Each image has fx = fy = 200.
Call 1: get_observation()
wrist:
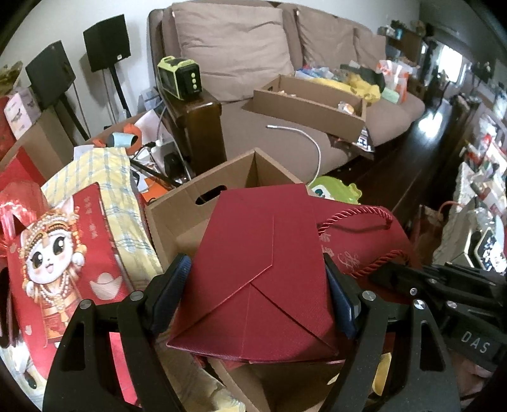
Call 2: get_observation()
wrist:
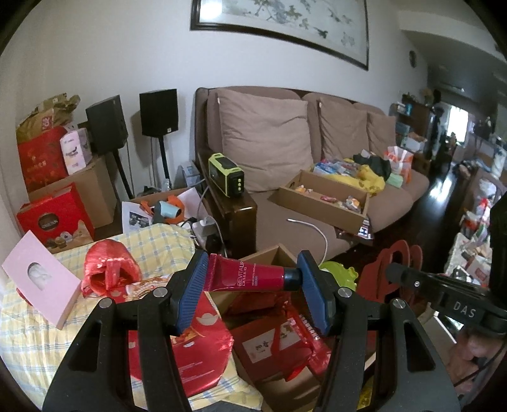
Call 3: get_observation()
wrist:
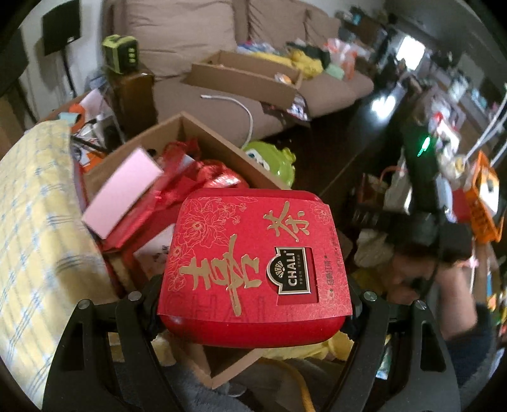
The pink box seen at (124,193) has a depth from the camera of 0.190 metres.
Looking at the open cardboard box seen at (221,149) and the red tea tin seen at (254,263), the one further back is the open cardboard box.
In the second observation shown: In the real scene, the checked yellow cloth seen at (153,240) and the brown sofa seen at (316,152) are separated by 1.082 metres, point to point.
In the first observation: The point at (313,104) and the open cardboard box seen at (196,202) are 0.437 metres apart.
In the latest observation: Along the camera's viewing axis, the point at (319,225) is 0.083 metres out.
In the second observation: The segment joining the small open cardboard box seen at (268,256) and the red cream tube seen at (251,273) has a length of 0.425 metres.
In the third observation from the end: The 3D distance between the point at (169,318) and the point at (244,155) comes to 0.322 metres.
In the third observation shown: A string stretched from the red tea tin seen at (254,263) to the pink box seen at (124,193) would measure 0.193 metres.
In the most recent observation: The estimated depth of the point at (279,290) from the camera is 0.064 metres.
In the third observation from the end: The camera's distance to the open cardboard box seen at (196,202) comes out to 0.375 metres.
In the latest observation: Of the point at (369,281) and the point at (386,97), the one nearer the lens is the point at (369,281).
